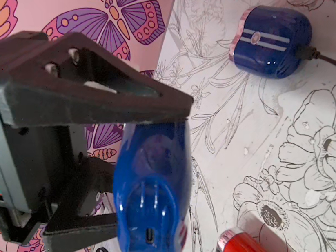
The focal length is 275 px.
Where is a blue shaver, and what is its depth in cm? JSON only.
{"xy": [151, 184], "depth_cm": 10.2}
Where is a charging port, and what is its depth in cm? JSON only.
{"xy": [149, 236], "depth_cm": 10.7}
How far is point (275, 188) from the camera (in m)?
0.249
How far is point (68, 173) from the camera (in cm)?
17.9
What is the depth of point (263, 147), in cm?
26.6
